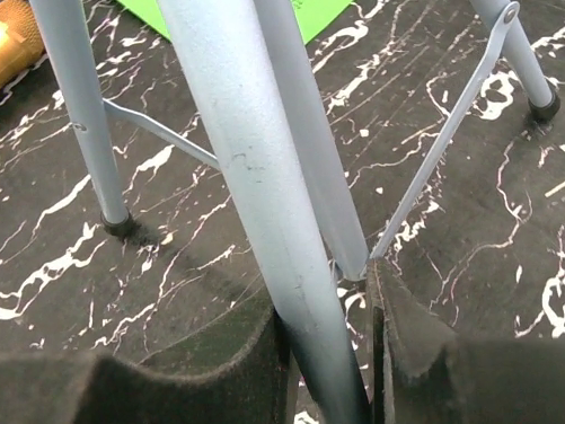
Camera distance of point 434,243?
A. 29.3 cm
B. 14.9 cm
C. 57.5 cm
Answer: A
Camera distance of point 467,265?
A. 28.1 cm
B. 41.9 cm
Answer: A
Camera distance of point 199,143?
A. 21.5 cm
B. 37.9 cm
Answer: B
